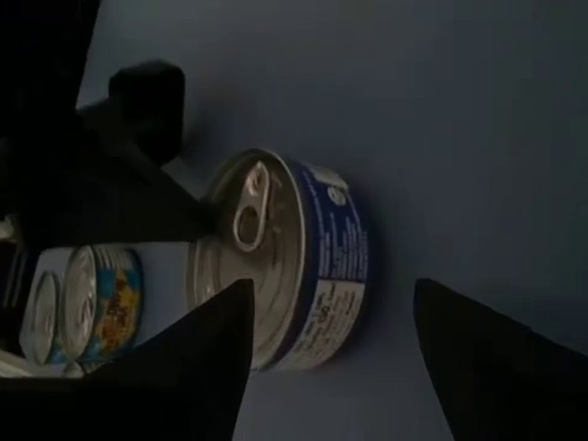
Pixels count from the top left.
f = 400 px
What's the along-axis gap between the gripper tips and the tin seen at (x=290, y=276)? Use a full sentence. Measured along the approach axis, the fingertips are short of the tin seen at (x=290, y=276) by 20 mm.
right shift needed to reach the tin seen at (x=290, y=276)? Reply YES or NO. NO
